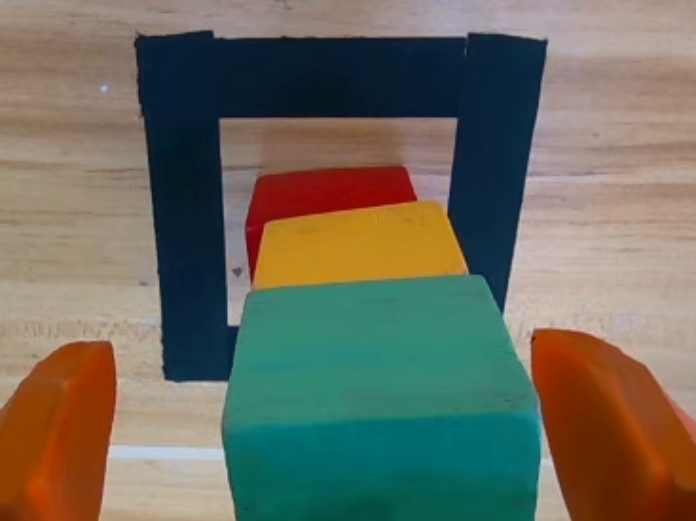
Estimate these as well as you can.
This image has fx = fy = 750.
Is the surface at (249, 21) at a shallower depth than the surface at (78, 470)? Nope.
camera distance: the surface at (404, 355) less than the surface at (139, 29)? Yep.
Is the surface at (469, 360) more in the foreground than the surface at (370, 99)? Yep.
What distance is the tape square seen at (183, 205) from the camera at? 8.2 inches.
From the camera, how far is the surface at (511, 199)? 8.3 inches.
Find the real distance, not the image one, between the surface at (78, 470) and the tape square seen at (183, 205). 4.3 inches.
